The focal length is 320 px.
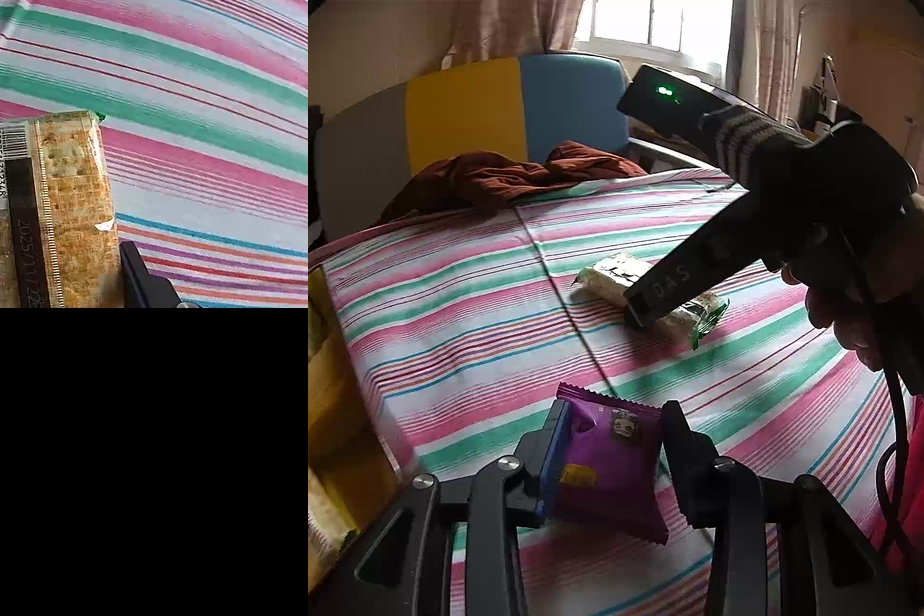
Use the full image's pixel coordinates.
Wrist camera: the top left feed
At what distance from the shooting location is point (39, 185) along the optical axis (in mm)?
103

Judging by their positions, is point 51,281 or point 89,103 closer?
point 51,281

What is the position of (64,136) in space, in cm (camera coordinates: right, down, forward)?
(-3.3, -0.6, 11.2)

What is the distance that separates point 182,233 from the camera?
0.462 feet

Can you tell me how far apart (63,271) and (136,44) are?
129 mm

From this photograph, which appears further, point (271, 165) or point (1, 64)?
point (271, 165)

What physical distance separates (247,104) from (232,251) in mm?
84

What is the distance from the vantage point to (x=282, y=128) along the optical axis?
0.184m

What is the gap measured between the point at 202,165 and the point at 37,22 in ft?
0.393

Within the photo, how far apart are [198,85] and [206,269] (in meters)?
0.097

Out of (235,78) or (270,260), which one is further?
(235,78)

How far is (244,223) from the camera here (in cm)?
15.3

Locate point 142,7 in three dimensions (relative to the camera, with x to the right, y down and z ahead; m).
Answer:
(-0.003, -0.092, 0.187)

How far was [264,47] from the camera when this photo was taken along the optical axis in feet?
0.676

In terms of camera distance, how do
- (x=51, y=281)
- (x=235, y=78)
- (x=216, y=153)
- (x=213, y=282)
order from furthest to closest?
(x=235, y=78)
(x=216, y=153)
(x=213, y=282)
(x=51, y=281)

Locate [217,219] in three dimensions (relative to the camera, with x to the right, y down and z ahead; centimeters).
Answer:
(3.2, 3.0, 14.9)

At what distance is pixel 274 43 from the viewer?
0.694ft

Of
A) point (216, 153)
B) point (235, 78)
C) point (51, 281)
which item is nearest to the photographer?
point (51, 281)

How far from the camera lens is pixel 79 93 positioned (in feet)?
0.496

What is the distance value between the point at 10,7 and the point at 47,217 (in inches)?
5.27

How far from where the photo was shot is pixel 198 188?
0.152 m

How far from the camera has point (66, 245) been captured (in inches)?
3.89

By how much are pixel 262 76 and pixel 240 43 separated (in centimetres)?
2.6
